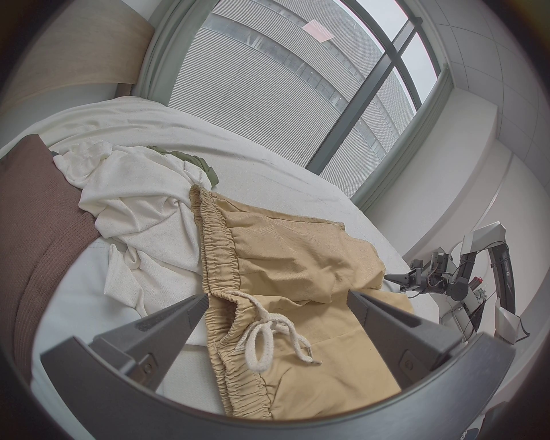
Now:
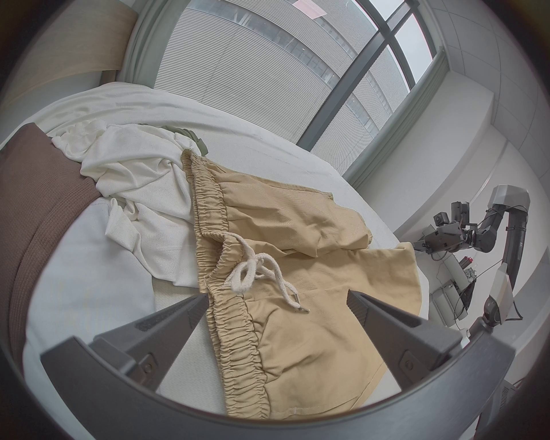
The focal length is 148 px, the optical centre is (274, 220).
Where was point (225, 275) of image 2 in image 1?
[236, 338]
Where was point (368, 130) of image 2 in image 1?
[375, 152]
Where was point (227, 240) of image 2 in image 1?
[240, 306]
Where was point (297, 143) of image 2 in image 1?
[307, 167]
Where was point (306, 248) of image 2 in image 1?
[321, 297]
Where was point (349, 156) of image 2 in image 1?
[357, 179]
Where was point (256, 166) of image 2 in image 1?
[267, 196]
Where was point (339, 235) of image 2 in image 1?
[353, 276]
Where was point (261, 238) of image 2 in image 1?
[275, 290]
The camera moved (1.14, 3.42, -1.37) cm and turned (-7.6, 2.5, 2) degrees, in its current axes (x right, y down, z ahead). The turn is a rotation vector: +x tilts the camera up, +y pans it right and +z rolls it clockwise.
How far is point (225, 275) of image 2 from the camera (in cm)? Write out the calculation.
Same point in image 1: (236, 338)
Lens distortion: too large to triangulate
Depth by eye ≈ 11.9 cm
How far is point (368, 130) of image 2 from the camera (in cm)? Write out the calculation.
Same point in image 1: (375, 152)
Lens distortion: too large to triangulate
Depth by eye ≈ 133.4 cm
